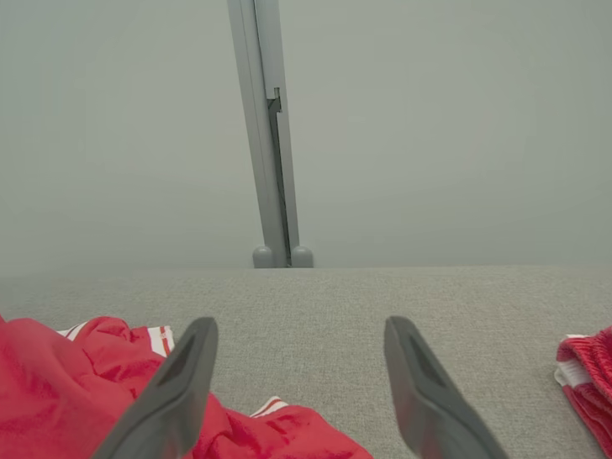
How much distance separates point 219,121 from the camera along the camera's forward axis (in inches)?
27.32

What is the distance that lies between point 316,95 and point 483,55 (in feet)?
0.774

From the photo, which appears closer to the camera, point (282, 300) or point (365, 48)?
point (282, 300)

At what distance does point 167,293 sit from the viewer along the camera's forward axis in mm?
397

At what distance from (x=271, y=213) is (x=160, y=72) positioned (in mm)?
279

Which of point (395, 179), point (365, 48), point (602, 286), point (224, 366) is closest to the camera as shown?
point (224, 366)

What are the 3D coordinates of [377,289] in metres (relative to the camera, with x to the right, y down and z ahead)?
(0.064, 0.056, 0.379)

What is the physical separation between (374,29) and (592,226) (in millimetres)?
462

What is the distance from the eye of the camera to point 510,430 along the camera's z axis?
21.9cm

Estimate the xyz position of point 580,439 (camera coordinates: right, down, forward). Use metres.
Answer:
(0.149, 0.113, 0.212)

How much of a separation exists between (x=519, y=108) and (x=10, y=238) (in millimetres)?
956

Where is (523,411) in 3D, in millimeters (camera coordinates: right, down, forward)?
(127, 106, 232)

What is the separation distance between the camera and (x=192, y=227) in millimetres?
777

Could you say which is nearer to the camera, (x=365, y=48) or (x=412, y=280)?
(x=412, y=280)

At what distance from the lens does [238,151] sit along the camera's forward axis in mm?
710

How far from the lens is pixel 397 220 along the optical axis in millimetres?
722

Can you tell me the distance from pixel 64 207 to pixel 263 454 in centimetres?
76.3

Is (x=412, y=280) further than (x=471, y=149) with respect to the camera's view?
No

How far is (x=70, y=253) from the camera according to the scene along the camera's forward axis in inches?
32.74

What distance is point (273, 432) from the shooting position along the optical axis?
0.201m

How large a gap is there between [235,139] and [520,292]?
500mm

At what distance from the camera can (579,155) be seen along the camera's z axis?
644mm

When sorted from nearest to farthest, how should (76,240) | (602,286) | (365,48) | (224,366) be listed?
(224,366) < (602,286) < (365,48) < (76,240)
